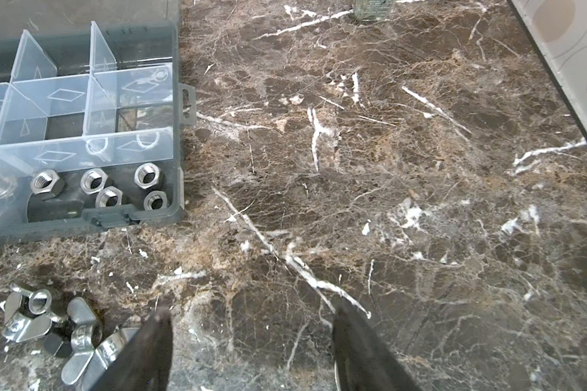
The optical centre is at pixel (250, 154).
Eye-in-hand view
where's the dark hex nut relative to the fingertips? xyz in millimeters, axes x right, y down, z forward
(-145, 80, 121)

